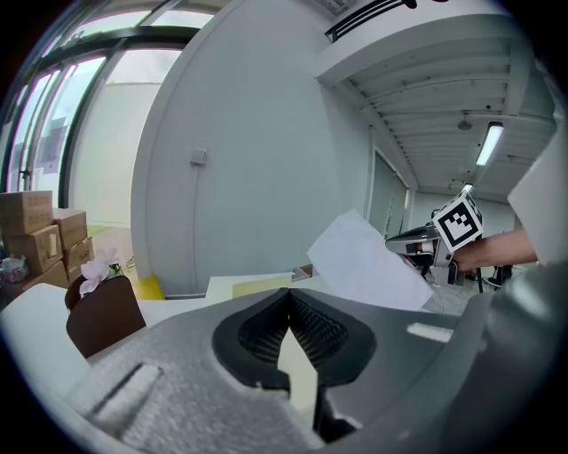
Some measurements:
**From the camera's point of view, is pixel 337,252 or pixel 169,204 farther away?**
Pixel 169,204

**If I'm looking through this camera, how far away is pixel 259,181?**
0.871 meters

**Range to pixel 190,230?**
0.696 meters

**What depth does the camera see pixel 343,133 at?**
1.238 meters

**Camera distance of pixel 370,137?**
1.568 meters

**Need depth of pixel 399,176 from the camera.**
2.804 meters

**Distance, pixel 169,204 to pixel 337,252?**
0.855 meters

